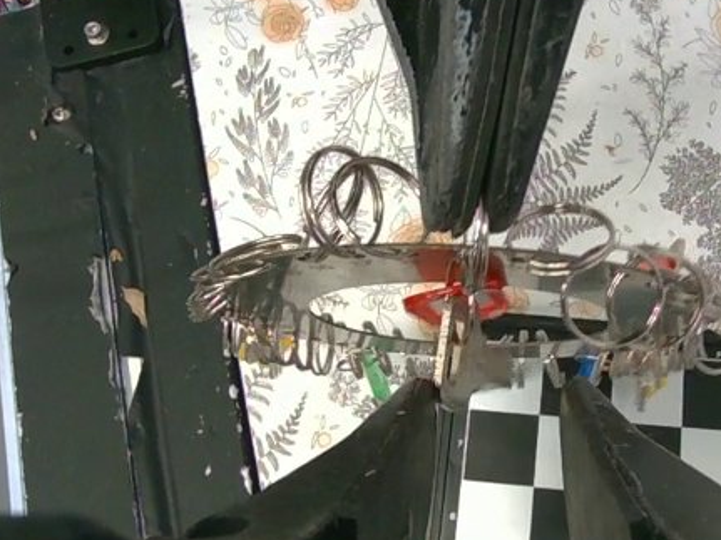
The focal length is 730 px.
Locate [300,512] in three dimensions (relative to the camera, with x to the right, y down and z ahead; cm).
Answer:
(-0.6, 2.7, 8.2)

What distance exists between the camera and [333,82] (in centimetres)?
45.1

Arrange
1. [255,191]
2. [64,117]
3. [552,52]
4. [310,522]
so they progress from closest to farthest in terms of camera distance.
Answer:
[310,522], [552,52], [255,191], [64,117]

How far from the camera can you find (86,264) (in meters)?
0.45

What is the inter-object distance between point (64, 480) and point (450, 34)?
0.38 m

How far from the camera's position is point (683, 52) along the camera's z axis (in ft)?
1.34

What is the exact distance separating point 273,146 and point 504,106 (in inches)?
13.52

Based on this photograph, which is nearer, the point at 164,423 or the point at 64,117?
the point at 164,423

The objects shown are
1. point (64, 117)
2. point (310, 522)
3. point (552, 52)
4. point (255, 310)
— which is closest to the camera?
point (310, 522)

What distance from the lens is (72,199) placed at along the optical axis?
46.1 centimetres

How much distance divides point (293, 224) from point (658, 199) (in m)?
0.21

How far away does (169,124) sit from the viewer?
0.47 m

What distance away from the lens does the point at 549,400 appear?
353 millimetres

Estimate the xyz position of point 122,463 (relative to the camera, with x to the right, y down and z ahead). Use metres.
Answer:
(-0.124, 0.104, 0.411)

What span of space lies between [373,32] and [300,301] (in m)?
0.33

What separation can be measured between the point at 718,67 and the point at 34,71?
416mm

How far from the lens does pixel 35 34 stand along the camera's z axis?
0.50 meters

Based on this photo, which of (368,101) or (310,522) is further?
(368,101)

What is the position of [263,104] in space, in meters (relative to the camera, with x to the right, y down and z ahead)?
(-0.055, -0.099, 0.457)

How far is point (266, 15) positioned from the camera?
474 mm

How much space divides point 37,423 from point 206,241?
5.25 inches

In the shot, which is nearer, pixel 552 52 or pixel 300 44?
pixel 552 52

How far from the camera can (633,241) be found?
38.5cm
